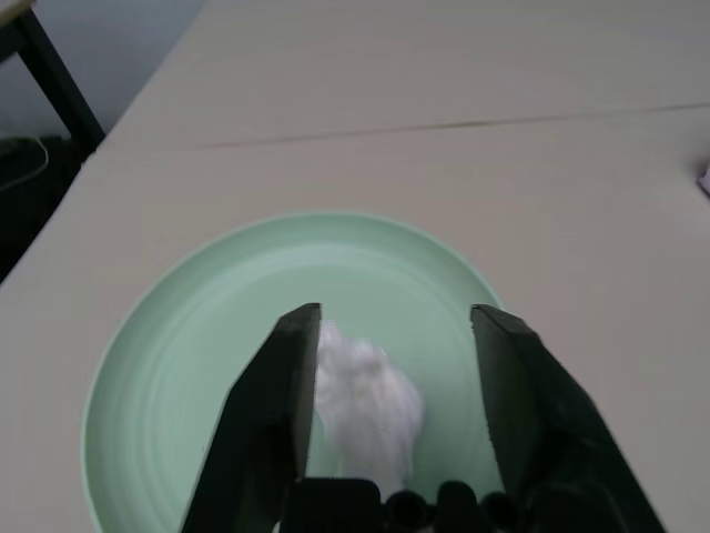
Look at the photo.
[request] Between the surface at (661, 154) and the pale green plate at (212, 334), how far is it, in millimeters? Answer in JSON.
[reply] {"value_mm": 332}
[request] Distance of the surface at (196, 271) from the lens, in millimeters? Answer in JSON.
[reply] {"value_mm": 248}
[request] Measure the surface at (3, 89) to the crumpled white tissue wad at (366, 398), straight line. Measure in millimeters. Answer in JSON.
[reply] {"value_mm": 2018}
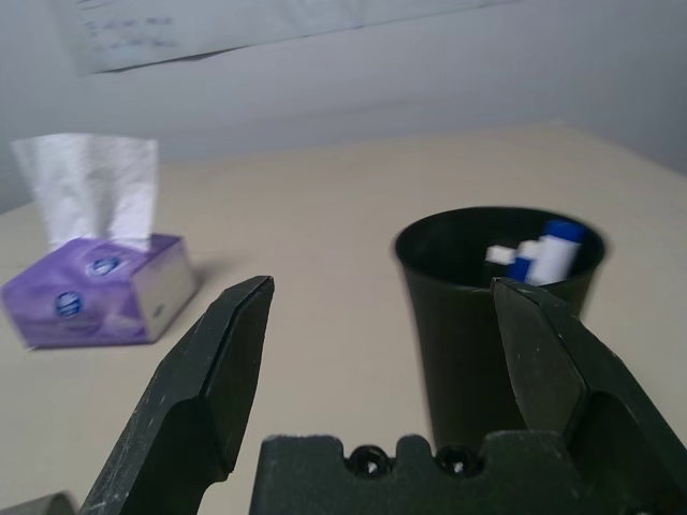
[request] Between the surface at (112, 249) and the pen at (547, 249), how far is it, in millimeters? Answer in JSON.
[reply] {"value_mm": 331}
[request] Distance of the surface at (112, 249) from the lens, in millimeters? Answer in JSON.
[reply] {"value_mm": 357}
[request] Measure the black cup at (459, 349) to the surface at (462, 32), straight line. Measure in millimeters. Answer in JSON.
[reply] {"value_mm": 1311}
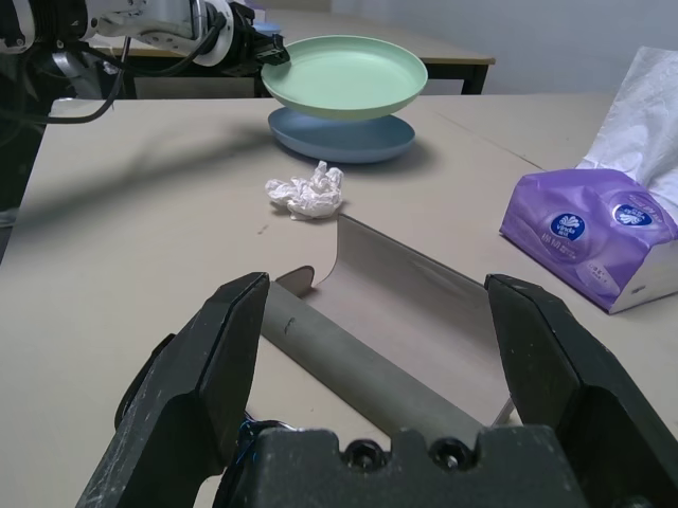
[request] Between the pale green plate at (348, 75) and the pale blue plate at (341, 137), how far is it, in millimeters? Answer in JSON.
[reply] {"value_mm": 76}
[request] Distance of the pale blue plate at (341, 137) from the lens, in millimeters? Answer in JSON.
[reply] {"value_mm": 557}
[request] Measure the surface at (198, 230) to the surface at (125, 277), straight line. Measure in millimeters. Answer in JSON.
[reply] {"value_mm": 77}
